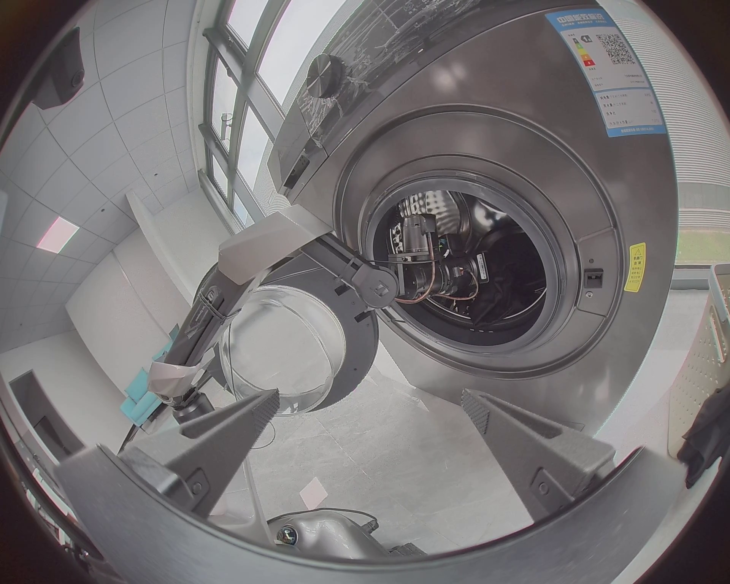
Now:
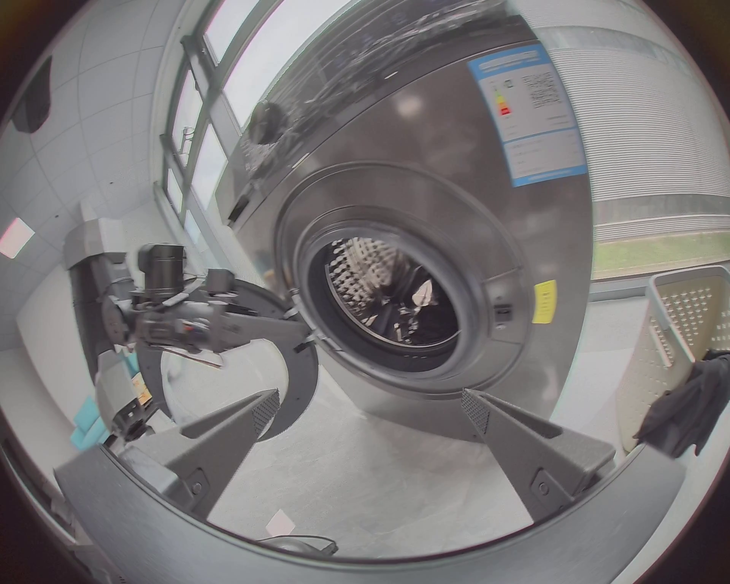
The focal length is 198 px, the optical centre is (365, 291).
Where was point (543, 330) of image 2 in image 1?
[629, 301]
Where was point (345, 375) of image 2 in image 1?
[403, 348]
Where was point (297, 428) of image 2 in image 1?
[346, 400]
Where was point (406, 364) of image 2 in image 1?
[473, 337]
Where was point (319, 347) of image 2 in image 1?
[379, 317]
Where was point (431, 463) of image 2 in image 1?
[483, 446]
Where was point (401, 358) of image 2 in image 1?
[467, 332]
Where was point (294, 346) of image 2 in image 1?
[354, 315]
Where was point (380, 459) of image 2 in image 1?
[430, 437]
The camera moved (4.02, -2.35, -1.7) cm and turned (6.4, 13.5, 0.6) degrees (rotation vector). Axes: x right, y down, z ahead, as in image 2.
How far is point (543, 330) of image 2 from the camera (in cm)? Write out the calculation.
Same point in image 1: (629, 301)
Lens distortion: too large to triangulate
Depth by eye: about 17.9 cm
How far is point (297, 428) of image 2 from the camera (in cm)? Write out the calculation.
Same point in image 1: (346, 400)
Lens distortion: too large to triangulate
Depth by eye: about 72.2 cm
